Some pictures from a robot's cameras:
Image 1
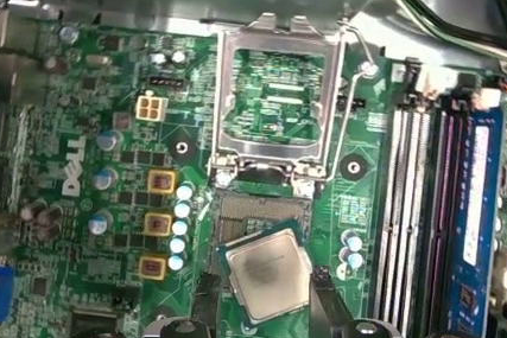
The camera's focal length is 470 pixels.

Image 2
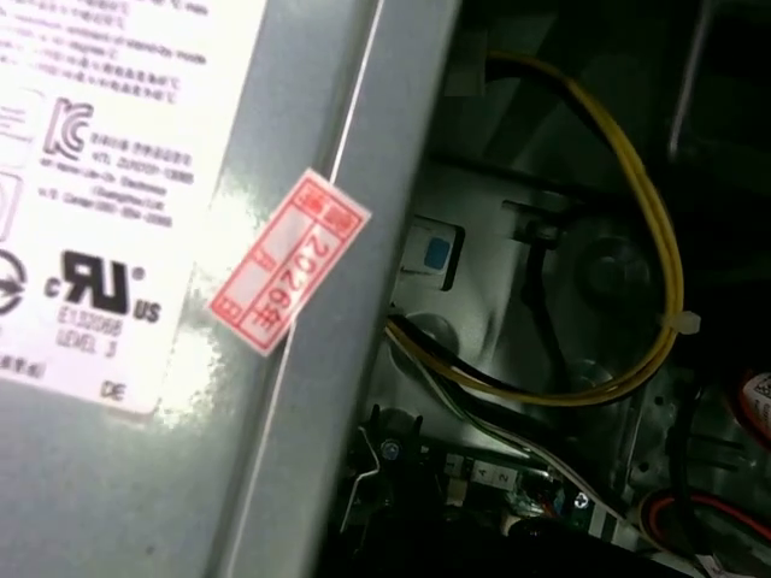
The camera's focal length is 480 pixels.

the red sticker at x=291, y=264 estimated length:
1.5 cm
